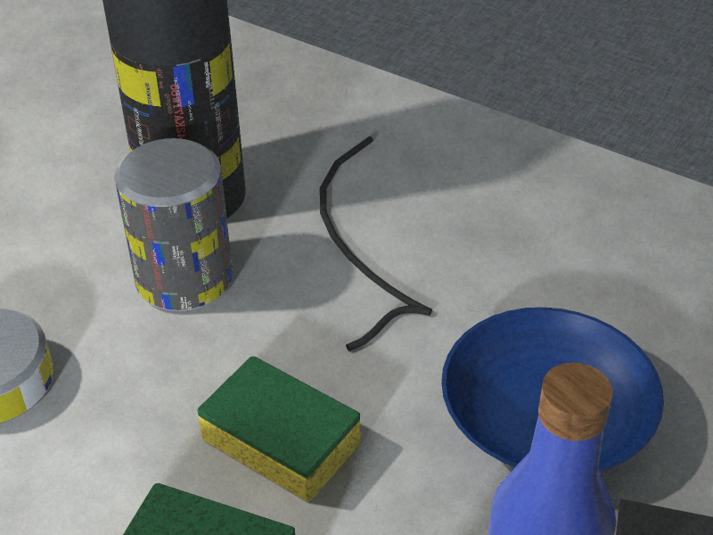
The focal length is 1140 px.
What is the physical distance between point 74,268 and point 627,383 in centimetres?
42.4

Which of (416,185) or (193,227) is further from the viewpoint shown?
(416,185)

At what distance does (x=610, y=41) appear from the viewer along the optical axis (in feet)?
9.07

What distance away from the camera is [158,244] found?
31.52 inches

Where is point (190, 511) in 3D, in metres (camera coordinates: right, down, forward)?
(-0.099, 0.145, 0.681)

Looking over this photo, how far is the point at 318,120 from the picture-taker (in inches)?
40.22

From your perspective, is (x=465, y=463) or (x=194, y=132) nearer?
(x=465, y=463)

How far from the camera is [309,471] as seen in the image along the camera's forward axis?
706 mm

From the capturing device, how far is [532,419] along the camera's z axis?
76.9cm

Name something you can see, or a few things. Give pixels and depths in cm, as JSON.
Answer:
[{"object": "can", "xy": [175, 223], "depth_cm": 78.7}, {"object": "sponge", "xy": [280, 427], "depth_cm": 73.0}, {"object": "bowl", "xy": [517, 366], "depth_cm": 80.2}]

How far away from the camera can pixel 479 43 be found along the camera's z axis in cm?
276.4

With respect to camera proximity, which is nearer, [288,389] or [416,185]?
[288,389]

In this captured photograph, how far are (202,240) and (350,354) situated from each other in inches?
5.23

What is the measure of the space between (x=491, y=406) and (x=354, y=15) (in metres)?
2.21

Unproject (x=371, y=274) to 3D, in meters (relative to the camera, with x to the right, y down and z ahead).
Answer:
(0.011, 0.005, 0.870)

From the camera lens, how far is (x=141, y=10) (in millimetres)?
781

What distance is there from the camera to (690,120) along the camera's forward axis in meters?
2.53
